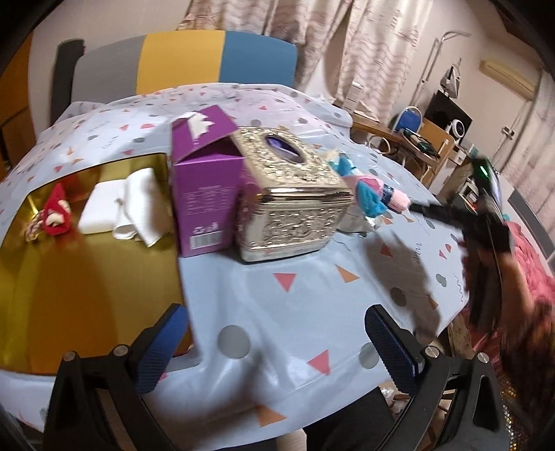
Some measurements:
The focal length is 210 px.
Q: Pixel (417, 87) or pixel (443, 311), farther from camera?
A: Seen from the camera, of pixel (417, 87) and pixel (443, 311) the further one is pixel (417, 87).
Q: Checking: how far is pixel (443, 311) from pixel (349, 383) in cm?
A: Pixel (443, 311) and pixel (349, 383) sit about 22.6cm from each other.
Q: What is the depth value of pixel (276, 380) in cm?
A: From the lens, pixel (276, 380) is about 16.3cm away.
